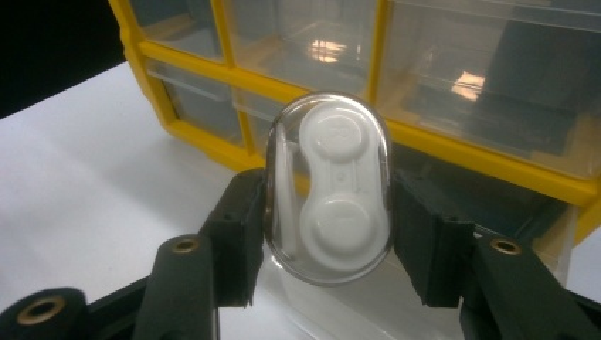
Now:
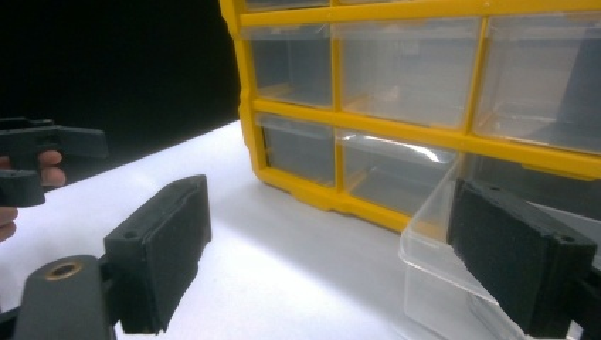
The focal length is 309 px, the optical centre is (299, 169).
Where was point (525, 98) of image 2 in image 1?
[432, 79]
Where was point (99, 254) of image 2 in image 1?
out of view
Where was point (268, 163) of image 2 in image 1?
[177, 116]
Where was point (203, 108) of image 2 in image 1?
[105, 33]
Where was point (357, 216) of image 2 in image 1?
hidden
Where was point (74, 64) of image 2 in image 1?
out of view
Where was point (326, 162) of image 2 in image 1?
[234, 121]
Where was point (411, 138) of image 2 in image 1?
hidden
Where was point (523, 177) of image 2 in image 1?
[428, 164]
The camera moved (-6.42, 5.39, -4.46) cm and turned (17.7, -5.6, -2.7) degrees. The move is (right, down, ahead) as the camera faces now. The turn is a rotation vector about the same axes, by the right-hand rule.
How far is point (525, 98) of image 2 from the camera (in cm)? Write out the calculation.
Match in image 1: (432, 79)
Lens distortion: small
With the camera's turn undone = (432, 79) rotated by (-17.7, 5.6, 2.7) degrees = (466, 182)
Shift in y = 182 − 98 = 84 px
Pixels from centre = 182 − 169 = 13 px
Depth = (focal length × move down − pixels from centre × move ahead) / shift = (309 × 5.39 − 13 × (-4.46)) / 84 = (1665.51 − (-57.98)) / 84 = 1723.49 / 84 = 20.5 cm
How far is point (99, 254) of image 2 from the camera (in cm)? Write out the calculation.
Match in image 1: out of view, so can't triangulate
Estimated depth ≈ 32.9 cm
